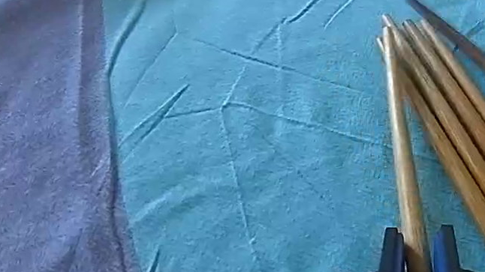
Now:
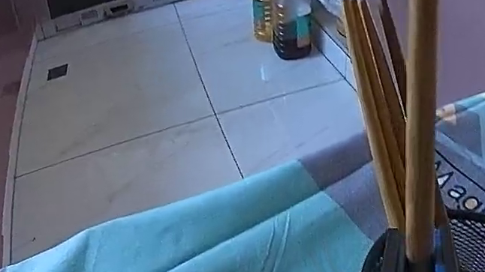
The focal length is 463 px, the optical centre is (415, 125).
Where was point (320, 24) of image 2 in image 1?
out of view
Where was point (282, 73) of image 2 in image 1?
out of view
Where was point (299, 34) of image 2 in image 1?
out of view
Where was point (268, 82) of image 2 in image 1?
out of view
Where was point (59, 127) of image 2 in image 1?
out of view
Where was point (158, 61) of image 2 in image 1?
out of view
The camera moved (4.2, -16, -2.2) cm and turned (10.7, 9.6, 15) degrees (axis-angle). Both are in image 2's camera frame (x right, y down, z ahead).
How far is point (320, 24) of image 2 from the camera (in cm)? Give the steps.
Same point in image 1: out of view, so can't triangulate
Depth by eye ≈ 184.7 cm
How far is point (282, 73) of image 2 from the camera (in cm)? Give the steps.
Same point in image 1: out of view, so can't triangulate
Depth by eye ≈ 177.9 cm
